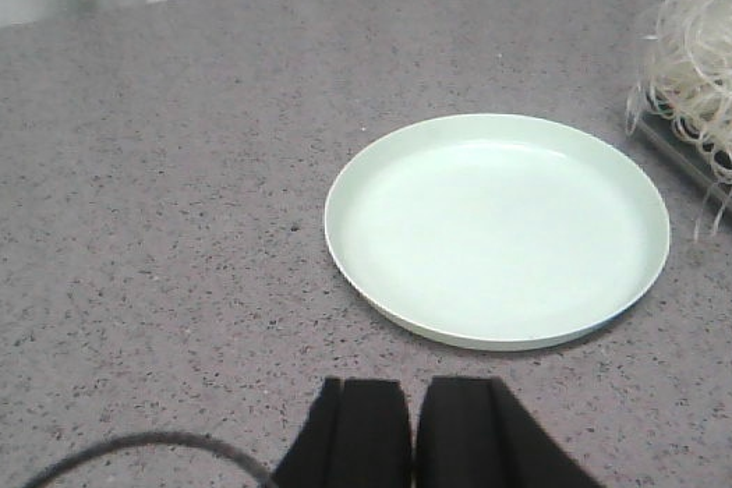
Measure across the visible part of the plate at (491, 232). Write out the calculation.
Physical span ≈ 18.2 cm
Edge pixels: (325, 232), (668, 232)
Apparent span = 668 − 325 = 343 px
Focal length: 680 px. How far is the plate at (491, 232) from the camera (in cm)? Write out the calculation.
Distance = focal length × physical span ÷ apparent span = 680 × 18.2 ÷ 343 = 36.1 cm
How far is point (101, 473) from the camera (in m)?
0.288
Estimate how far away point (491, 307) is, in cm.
34.6
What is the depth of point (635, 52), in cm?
53.6
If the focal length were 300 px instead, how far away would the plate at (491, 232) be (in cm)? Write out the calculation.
Distance = focal length × physical span ÷ apparent span = 300 × 18.2 ÷ 343 = 15.9 cm
